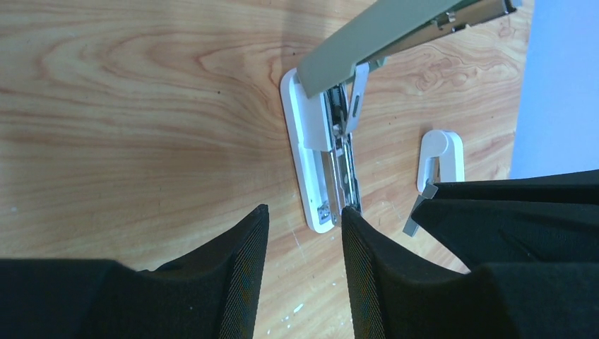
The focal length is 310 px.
quick check: the stapler at (398, 24) left or right of the tool tip

Confirmed: right.

How far is the stapler at (398, 24) from where the picture was taken? Roughly is fine.

11 centimetres.

